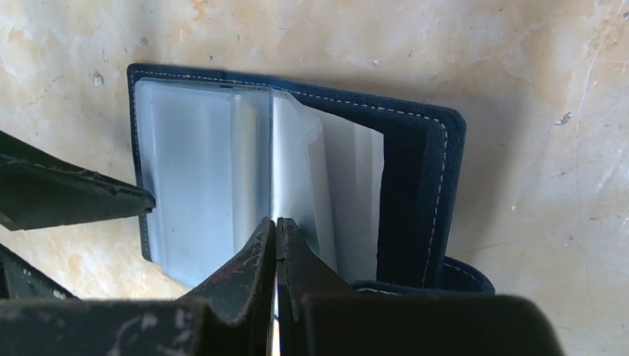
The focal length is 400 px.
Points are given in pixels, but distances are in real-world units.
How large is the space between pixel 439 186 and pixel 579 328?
0.06 m

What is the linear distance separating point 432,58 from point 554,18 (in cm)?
3.1

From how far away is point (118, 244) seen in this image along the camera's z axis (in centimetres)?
23.5

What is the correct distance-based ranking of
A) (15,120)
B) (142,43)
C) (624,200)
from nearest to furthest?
(624,200) → (142,43) → (15,120)

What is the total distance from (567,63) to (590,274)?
6.0cm

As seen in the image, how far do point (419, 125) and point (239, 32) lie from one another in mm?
78

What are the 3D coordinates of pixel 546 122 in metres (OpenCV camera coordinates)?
(0.063, -0.015, 0.112)

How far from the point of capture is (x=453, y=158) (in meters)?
0.12

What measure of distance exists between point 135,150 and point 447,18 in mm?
149

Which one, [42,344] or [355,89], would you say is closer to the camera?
[42,344]

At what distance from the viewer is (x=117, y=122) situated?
20.3cm

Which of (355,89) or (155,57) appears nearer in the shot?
(355,89)

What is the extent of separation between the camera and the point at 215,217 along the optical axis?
0.549ft

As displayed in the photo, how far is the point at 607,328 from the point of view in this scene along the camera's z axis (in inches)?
4.73

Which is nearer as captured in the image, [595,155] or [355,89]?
[595,155]

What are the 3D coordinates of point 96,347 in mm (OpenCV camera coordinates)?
(-17, 13, 30)

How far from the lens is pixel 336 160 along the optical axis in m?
0.13

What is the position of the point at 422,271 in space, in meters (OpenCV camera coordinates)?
(0.034, 0.029, 0.128)

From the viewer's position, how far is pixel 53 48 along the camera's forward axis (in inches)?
8.38

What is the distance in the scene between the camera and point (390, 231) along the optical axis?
131 mm

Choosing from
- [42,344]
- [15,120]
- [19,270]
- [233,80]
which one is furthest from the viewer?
[19,270]

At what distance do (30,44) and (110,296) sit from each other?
0.535ft

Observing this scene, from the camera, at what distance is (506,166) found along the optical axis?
0.395 ft
